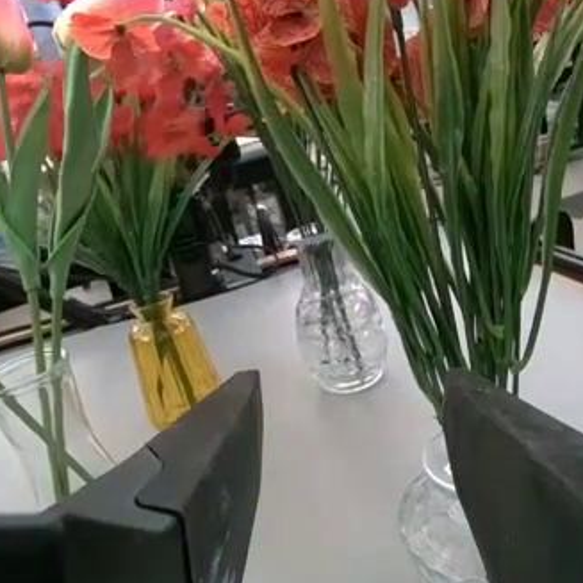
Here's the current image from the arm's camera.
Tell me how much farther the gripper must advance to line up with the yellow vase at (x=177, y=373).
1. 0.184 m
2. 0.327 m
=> 2. 0.327 m
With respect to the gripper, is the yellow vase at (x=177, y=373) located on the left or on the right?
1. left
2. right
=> 1. left
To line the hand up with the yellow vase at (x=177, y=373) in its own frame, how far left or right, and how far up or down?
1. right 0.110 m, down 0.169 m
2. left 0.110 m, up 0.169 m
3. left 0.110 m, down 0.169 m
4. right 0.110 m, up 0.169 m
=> 3. left 0.110 m, down 0.169 m
